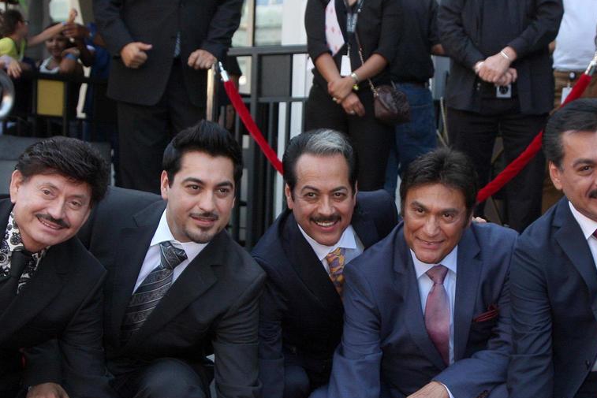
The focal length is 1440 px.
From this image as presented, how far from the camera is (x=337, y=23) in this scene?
6.51 meters

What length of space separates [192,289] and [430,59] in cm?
301

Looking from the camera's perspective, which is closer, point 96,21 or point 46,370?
point 46,370

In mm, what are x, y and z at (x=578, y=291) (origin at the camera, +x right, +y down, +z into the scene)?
(777, 256, 3967)

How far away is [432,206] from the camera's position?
4027mm

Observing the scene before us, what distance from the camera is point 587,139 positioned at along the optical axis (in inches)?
155

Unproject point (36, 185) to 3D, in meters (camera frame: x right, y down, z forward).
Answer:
(-0.69, -0.04, 3.80)

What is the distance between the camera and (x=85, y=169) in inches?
150

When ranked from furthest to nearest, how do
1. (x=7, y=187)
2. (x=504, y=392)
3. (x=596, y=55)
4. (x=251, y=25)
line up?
(x=251, y=25), (x=7, y=187), (x=596, y=55), (x=504, y=392)

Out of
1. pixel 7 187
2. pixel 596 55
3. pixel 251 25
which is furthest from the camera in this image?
pixel 251 25

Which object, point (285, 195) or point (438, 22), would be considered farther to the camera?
point (438, 22)

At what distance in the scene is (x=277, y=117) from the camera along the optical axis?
317 inches

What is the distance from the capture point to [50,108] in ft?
28.9

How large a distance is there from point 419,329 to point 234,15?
293 centimetres

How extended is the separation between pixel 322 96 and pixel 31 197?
9.62ft

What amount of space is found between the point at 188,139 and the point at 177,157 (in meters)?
0.07

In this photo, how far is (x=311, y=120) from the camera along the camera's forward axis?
6614mm

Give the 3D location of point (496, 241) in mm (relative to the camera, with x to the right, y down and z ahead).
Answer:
(579, 124, 4188)

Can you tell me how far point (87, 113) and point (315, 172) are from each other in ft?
17.9

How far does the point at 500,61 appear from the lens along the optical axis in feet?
20.2

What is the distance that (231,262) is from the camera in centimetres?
411

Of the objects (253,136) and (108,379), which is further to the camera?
(253,136)

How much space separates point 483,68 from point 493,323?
2.24m
